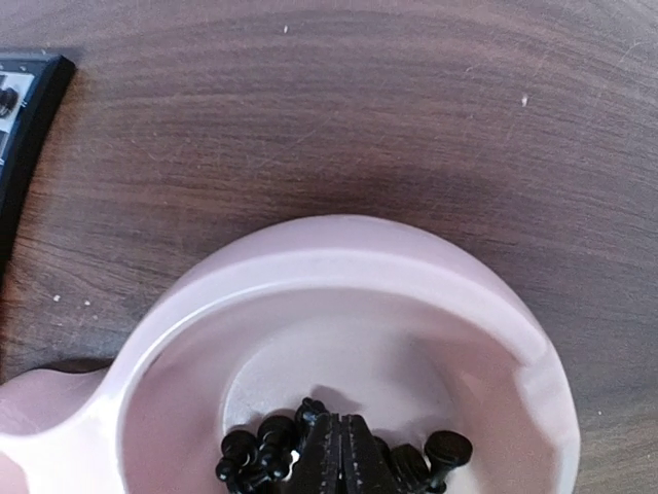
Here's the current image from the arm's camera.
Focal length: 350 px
Input: As seen in the photo, which lies farther from the camera: the surface at <276, 463> or the surface at <484, 133>?
Output: the surface at <484, 133>
Input: Depth estimate for the surface at <197, 187>, please.
Output: 12.8 centimeters
Input: How far off is the surface at <158, 151> from whoever took this picture?
Output: 13.0 centimeters
Input: How far does the surface at <497, 183> lie from the point of view of this shot?
Output: 12.3 centimeters
